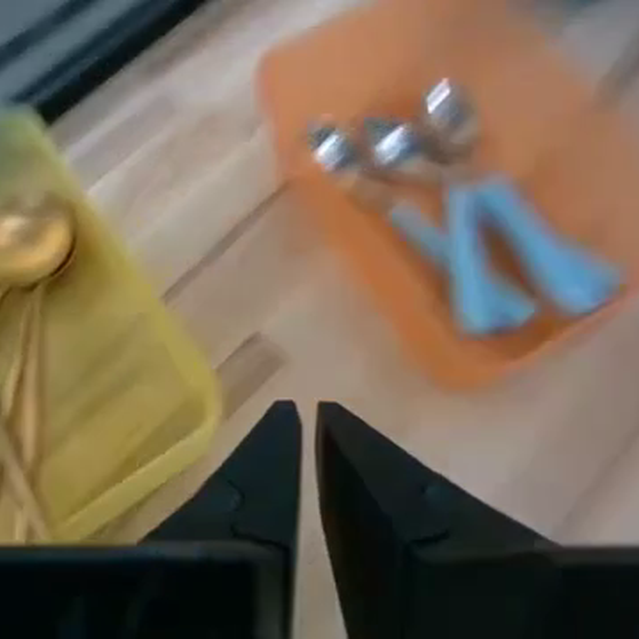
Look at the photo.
What forward distance along the tool axis separates the fingertips from the orange bin near x=354, y=71? A rough figure will do. Tell me briefly.
=> 9 inches or so.
Does reaching the orange bin near x=354, y=71 mean moving the hand left or right? Tell me briefly.
=> Easy: right.
